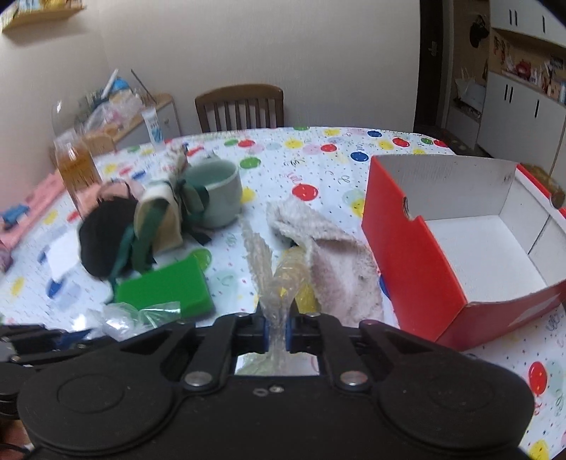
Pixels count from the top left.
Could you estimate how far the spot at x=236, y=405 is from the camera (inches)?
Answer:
approximately 1.9 in
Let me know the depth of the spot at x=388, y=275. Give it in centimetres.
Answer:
approximately 26.2 cm
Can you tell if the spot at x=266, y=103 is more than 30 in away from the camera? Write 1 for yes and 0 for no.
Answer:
1
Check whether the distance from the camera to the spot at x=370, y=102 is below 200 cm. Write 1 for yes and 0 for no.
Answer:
1
